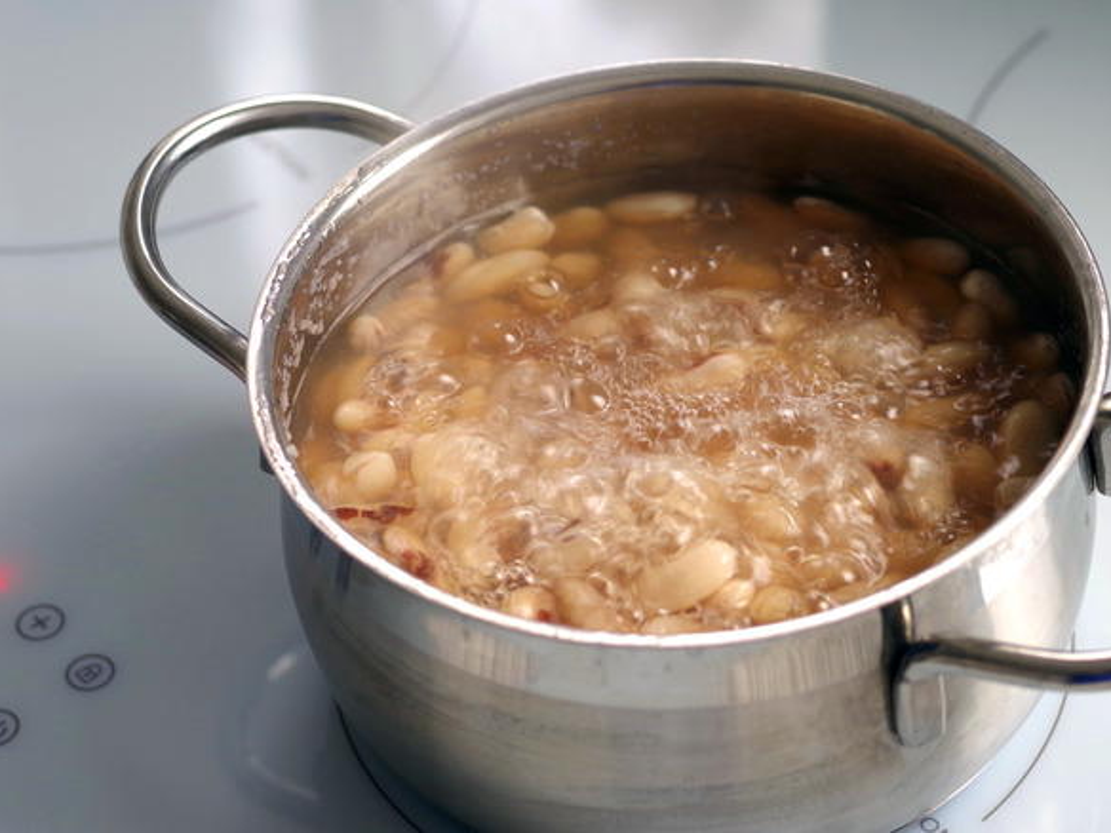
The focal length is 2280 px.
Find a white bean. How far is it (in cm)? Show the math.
Location: (495, 274)
Edge pixels: (448, 293), (548, 255)
Size in pixels = sqrt((548 - 448)**2 + (293 - 255)**2) = 107 px
Actual size ~ 2.2 cm
Depth = focal length * actual size / size in pixels = 2280 * 2.2 / 107 = 46.9 cm
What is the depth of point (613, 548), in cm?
41.3
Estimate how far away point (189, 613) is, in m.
0.456
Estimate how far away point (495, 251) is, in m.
0.489
